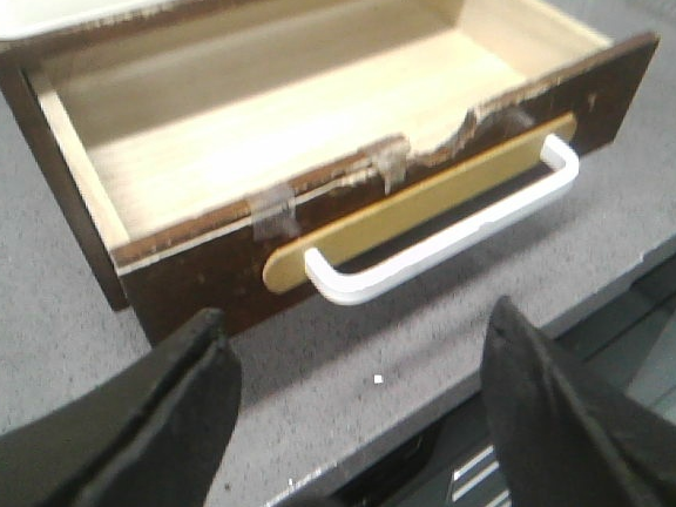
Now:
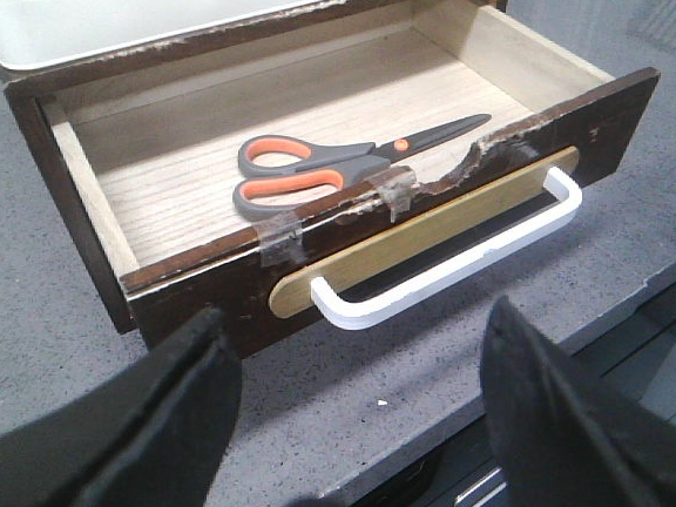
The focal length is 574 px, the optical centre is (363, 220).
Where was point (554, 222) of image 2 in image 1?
[551, 193]
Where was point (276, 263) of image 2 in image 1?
[269, 236]
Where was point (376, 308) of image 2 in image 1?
[371, 282]
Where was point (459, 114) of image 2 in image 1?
[456, 83]
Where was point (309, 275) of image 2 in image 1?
[302, 248]
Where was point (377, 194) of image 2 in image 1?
[371, 164]
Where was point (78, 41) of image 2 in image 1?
[62, 9]
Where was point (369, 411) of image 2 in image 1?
[365, 387]
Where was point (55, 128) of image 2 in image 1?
[42, 100]
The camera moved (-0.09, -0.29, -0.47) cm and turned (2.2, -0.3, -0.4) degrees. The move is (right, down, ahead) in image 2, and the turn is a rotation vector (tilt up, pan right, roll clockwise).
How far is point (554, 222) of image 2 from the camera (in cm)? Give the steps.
Match in image 1: (551, 193)
Lens distortion: small
With the camera's turn undone = (551, 193) rotated by (-2.2, 0.3, 0.4) degrees = (554, 216)
Parallax in y = 216 − 222 = -6 px, too small to triangulate
Depth by eye ≈ 30.4 cm
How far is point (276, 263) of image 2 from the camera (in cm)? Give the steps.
Match in image 1: (269, 236)
Lens distortion: small
With the camera's turn undone = (269, 236) rotated by (-2.2, 0.3, 0.4) degrees = (272, 257)
Parallax in y = 257 − 263 = -6 px, too small to triangulate
Depth by eye ≈ 25.1 cm
